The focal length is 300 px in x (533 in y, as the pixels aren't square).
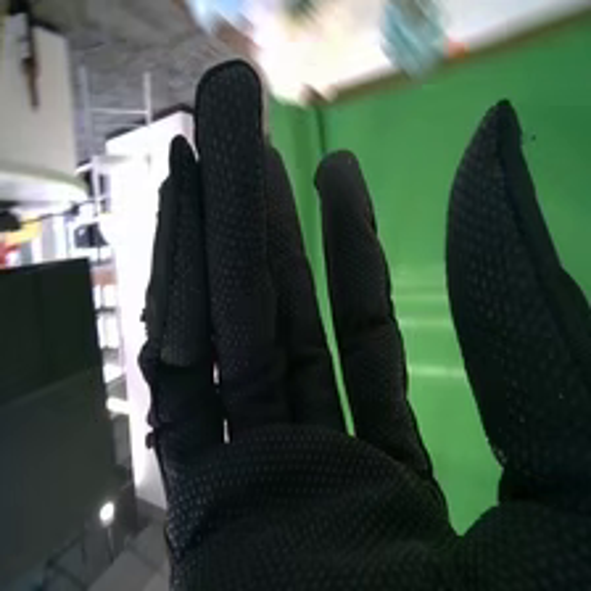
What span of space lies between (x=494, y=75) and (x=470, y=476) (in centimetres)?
83.4

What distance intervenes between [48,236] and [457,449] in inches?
168.33

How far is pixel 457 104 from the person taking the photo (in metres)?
1.06

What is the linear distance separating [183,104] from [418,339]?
2.51 meters

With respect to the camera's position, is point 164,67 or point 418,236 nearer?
point 418,236

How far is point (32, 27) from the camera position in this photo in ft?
5.56

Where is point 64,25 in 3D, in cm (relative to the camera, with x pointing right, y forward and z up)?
(-143.5, 181.6, 92.8)

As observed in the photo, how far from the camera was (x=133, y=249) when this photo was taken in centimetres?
321.6

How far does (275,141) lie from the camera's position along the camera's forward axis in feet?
4.52

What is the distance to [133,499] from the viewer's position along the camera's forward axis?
365.3 centimetres

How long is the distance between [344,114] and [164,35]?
142.7 centimetres

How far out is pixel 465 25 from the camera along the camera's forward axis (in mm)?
258

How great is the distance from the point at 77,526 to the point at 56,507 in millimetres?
54

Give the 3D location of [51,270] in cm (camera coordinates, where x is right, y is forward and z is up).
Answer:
(-55.8, 66.8, 3.0)

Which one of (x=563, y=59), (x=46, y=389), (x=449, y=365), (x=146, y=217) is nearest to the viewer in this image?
(x=46, y=389)

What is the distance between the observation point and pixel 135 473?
3.57 m

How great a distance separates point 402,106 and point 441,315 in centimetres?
48.0

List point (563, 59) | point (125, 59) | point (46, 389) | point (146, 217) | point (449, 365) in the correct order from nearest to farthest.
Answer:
point (46, 389) → point (563, 59) → point (449, 365) → point (125, 59) → point (146, 217)

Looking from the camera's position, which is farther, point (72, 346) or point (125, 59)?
point (125, 59)

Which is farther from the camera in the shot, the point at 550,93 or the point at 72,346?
the point at 550,93

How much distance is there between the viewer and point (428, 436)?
1.22 m

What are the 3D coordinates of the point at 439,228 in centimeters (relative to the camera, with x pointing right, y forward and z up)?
(53.4, 112.5, 14.0)

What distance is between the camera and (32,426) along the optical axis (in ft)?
2.05
